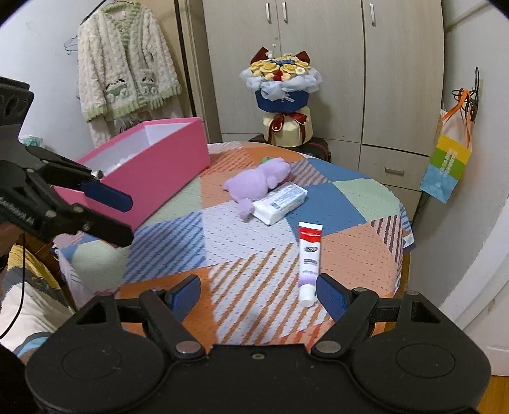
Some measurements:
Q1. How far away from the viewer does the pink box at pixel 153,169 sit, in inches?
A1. 14.6 in

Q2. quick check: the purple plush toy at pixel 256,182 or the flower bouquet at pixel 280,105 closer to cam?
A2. the purple plush toy

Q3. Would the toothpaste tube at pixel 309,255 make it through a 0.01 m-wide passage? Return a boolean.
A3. false

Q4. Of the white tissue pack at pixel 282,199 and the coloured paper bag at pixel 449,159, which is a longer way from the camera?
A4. the coloured paper bag

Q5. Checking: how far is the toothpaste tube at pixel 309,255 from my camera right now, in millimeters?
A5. 282 mm

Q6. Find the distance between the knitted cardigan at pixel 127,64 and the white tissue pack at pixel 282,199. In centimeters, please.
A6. 116.1 cm

